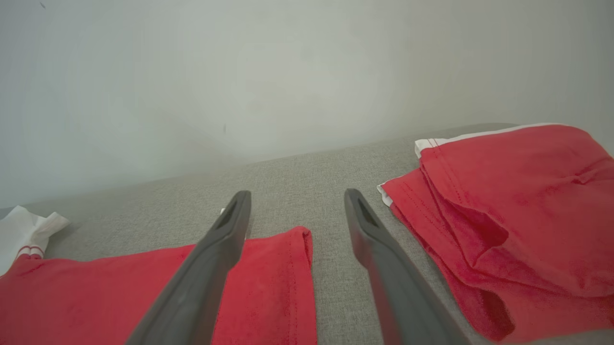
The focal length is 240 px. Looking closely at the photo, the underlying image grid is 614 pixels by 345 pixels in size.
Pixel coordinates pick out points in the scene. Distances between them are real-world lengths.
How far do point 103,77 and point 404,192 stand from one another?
0.506 m

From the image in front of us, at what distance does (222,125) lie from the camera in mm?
444

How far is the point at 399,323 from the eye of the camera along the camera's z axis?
0.057 meters

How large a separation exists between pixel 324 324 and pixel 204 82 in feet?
1.353

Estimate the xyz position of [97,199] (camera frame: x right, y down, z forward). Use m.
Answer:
(-0.314, 0.011, 0.341)

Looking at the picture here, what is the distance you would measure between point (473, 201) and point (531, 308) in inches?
2.65

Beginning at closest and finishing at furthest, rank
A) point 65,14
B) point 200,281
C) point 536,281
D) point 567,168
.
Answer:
point 200,281 → point 536,281 → point 567,168 → point 65,14

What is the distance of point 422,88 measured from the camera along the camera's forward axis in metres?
0.416

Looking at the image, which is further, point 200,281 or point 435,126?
point 435,126

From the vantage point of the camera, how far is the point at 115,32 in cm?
34.4

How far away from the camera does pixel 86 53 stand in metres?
0.359

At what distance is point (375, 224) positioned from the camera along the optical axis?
0.287 ft

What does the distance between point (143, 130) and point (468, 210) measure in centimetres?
52.6

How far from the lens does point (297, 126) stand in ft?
1.478

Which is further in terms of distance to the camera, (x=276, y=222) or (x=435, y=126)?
(x=435, y=126)

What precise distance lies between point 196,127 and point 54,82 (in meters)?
0.246

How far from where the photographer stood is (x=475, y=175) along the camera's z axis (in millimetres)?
172

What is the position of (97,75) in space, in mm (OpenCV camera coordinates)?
(-353, -196, 380)

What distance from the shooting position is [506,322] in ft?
0.402

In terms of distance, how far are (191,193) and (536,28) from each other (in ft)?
1.966

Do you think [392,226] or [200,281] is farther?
[392,226]

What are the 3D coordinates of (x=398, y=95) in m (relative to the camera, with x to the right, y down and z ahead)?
(0.168, -0.175, 0.422)

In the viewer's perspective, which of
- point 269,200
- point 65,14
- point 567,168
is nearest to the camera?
point 567,168
